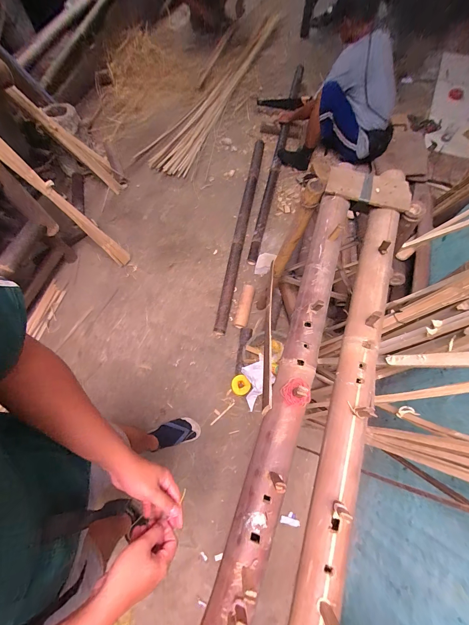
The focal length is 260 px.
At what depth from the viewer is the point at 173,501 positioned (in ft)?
1.578

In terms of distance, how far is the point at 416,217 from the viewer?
641 mm

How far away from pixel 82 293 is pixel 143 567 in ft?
4.594

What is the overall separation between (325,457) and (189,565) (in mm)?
1089

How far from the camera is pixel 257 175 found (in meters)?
1.965

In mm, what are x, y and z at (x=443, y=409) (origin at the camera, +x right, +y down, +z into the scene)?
(640, 298, 812)

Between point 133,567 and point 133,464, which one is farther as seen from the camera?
point 133,464

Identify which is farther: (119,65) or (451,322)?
(119,65)

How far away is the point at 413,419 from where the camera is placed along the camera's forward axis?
761 mm

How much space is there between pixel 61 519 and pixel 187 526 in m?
0.998

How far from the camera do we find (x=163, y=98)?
226.3cm

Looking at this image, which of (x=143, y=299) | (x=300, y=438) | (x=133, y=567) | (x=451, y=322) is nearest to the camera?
(x=133, y=567)

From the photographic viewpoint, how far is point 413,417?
2.505 ft

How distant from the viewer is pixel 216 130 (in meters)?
2.419

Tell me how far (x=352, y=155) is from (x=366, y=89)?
35.0cm

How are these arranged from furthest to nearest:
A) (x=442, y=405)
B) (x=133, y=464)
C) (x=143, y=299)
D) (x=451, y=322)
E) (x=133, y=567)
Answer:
(x=143, y=299) → (x=442, y=405) → (x=451, y=322) → (x=133, y=464) → (x=133, y=567)

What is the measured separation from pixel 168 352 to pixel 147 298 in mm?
336

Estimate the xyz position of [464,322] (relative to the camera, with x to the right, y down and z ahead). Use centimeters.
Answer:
(58.9, 2.6, 67.7)

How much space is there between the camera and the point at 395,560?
0.764m

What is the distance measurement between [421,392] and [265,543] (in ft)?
1.576

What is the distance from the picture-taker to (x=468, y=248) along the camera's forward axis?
101.4 cm

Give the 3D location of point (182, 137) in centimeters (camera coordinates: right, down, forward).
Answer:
(-42.6, -143.1, 215.8)

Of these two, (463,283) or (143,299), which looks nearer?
(463,283)
